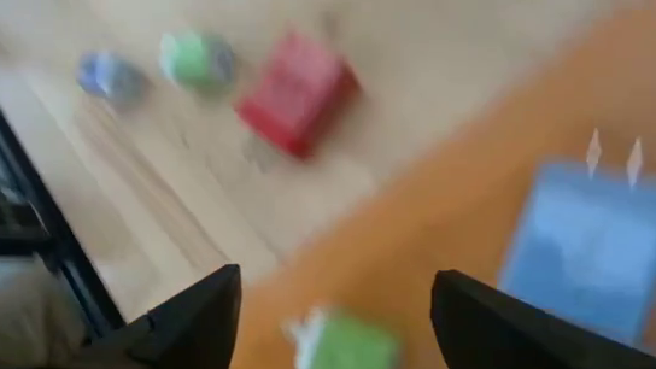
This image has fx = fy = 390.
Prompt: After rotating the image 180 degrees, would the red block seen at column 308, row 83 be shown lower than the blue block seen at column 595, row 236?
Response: yes

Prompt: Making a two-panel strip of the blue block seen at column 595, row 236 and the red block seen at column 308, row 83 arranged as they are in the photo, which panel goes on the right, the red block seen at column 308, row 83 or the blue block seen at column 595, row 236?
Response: the blue block

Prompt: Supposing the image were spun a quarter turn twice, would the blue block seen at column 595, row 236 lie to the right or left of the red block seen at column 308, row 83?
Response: left

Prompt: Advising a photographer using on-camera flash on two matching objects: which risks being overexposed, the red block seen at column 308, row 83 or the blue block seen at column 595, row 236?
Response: the blue block

